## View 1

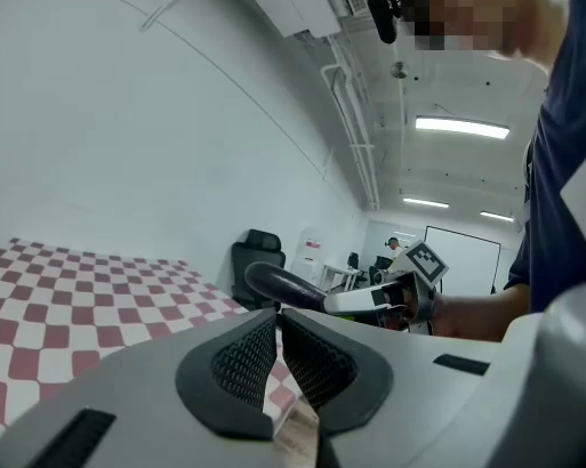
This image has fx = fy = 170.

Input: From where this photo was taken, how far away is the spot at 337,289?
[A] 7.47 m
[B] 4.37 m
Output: B
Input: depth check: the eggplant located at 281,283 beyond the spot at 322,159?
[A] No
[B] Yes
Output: A
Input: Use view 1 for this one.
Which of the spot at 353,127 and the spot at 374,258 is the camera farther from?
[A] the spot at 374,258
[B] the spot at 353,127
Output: A
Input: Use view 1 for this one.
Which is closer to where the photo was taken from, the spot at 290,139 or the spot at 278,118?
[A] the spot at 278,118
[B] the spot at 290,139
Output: A
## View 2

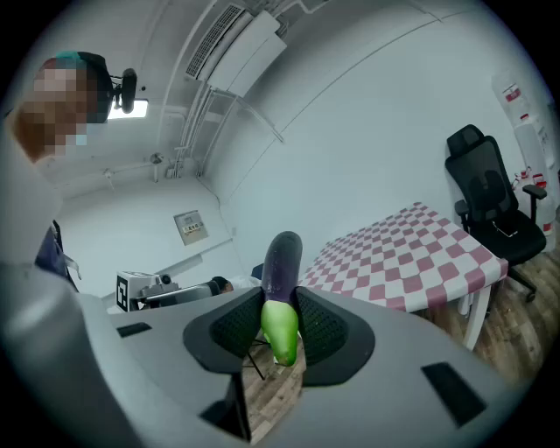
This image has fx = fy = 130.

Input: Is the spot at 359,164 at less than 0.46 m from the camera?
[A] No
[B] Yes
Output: A
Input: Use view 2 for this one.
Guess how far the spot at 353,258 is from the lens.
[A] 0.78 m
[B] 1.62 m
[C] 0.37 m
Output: A
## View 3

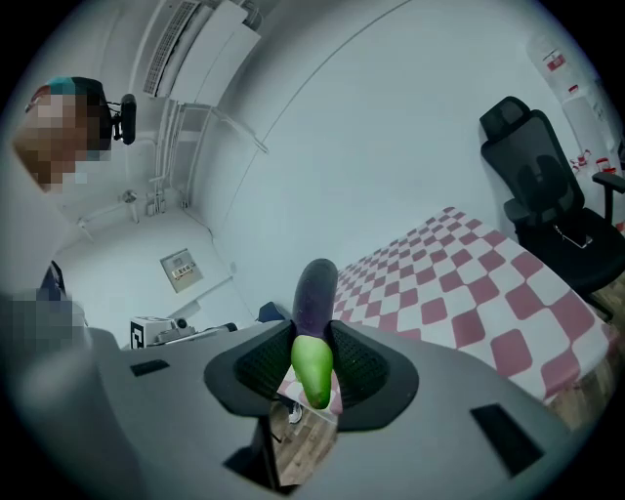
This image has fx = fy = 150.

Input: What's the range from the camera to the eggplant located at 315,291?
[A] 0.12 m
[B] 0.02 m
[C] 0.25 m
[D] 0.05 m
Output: A
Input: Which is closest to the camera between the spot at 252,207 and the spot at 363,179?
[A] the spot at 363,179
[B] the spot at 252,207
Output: A
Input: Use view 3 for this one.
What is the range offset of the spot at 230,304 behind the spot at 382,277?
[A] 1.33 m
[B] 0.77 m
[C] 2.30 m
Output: A
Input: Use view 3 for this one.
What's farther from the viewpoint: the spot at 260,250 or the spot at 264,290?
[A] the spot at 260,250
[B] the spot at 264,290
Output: B
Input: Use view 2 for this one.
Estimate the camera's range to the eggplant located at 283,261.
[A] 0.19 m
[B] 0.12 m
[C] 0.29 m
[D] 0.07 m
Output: B
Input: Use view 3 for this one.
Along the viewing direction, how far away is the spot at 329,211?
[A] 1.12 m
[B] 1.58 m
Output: A
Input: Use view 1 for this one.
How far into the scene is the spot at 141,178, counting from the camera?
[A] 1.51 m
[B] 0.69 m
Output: B
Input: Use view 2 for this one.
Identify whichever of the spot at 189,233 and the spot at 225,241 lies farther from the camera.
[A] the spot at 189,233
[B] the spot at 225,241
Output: B
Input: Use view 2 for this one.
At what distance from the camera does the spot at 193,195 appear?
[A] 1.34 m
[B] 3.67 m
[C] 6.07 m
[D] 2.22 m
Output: D
